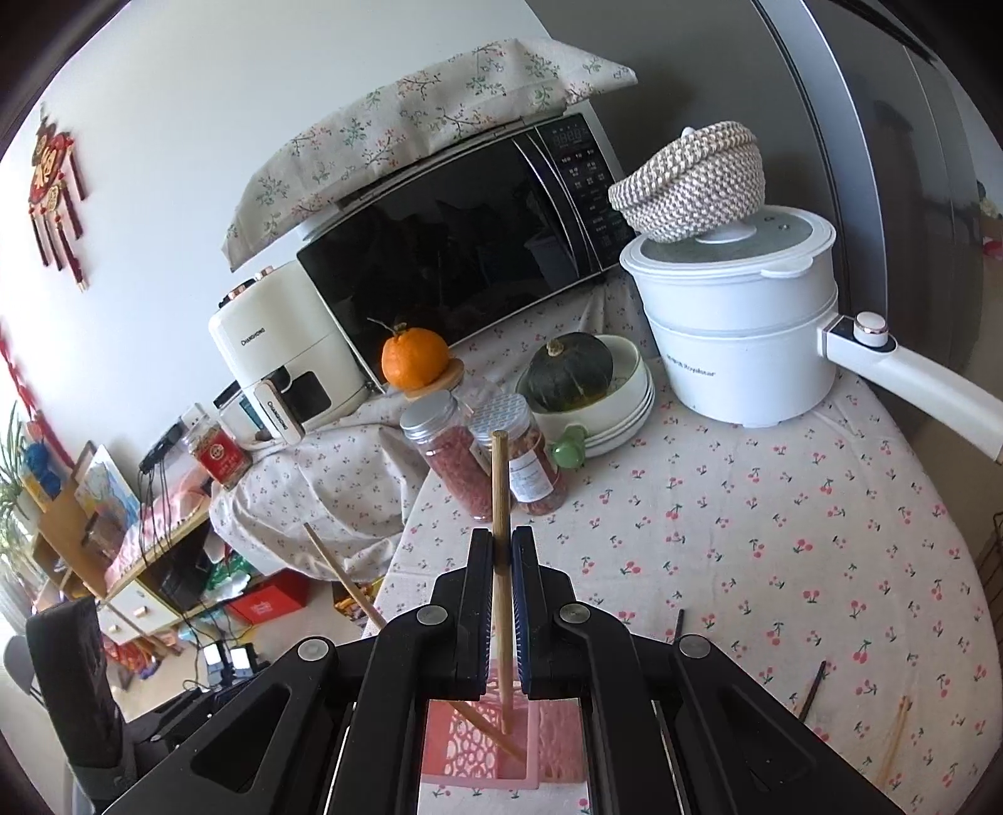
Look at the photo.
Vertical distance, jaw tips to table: 192 mm
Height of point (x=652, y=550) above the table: 0 mm
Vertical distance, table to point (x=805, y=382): 53 mm
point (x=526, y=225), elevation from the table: 229 mm
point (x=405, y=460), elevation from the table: 0 mm
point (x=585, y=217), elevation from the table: 208 mm
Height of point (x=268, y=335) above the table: 287 mm
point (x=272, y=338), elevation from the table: 277 mm
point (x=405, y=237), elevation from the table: 291 mm
